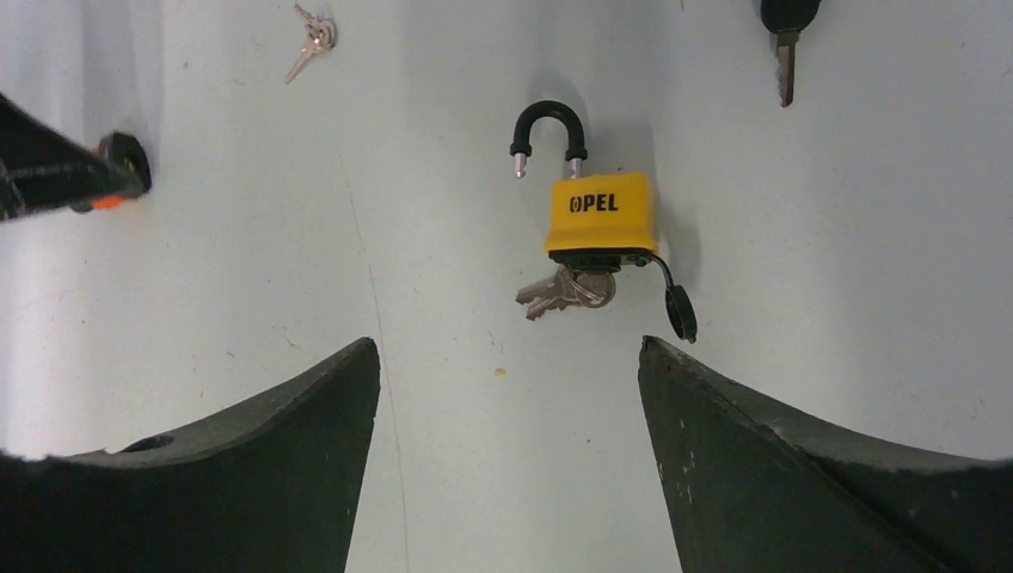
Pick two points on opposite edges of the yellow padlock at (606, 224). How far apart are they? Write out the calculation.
True size ≈ 5.0 cm
Edge pixels: (545, 249), (654, 206)
Size in the image = √((654 − 545)² + (249 − 206)²) = 117 px
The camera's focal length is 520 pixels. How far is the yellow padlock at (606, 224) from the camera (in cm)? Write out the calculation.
Depth = focal length × true size ÷ size in the image = 520 × 5.0 ÷ 117 = 22.2 cm
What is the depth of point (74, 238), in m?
0.403
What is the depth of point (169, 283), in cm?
36.0
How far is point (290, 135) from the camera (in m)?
0.325
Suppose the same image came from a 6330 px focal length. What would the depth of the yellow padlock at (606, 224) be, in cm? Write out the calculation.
Depth = focal length × true size ÷ size in the image = 6330 × 5.0 ÷ 117 = 270.5 cm
